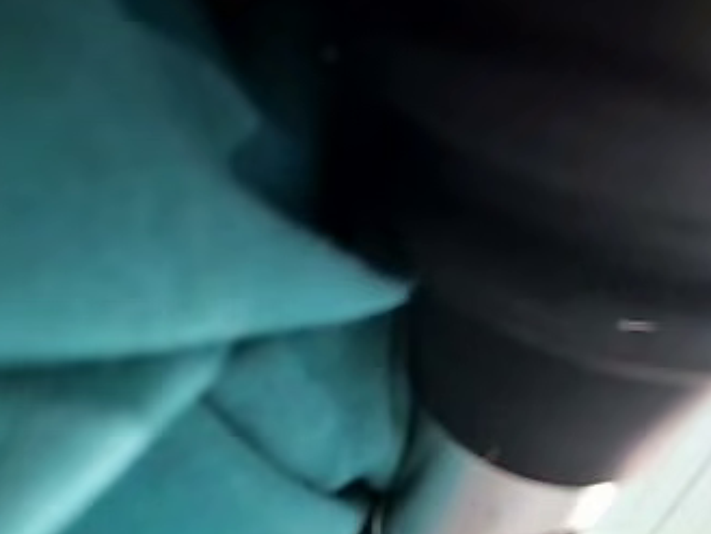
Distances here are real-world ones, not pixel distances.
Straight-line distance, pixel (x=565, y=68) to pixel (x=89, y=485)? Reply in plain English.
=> Roughly 7.5 centimeters in a straight line.
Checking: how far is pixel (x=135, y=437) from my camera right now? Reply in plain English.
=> Its depth is about 8.0 centimeters.
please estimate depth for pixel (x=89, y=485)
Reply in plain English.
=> Close to 7.8 centimeters.
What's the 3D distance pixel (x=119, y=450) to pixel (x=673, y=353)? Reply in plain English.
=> It comes to 7.2 centimeters.
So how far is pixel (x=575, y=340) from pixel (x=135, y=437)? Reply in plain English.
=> Best guess: 5.8 centimeters.
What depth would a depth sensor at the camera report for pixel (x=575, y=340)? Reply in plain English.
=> About 8.8 centimeters.
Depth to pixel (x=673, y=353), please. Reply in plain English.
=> Somewhere near 8.7 centimeters.
